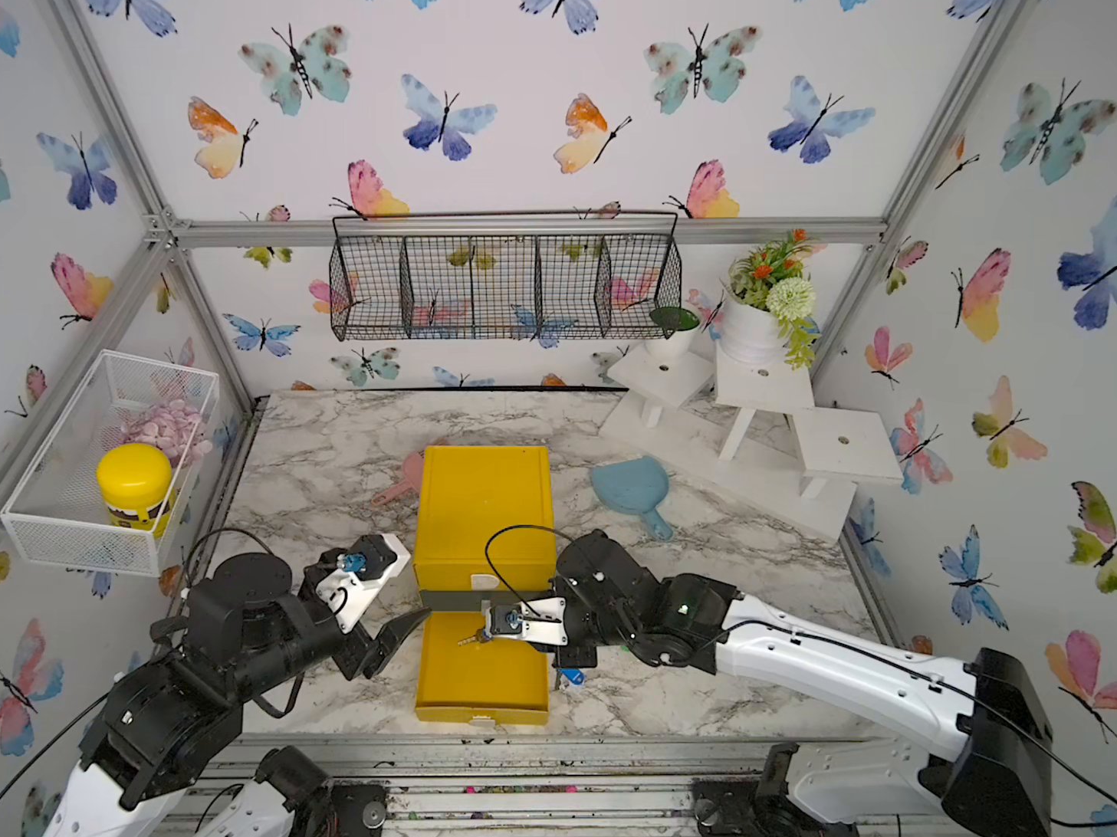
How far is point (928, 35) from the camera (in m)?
0.78
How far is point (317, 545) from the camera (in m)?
1.02
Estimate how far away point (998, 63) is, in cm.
75.7
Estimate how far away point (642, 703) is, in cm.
85.0
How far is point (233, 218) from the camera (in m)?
0.95
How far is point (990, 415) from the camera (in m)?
0.78
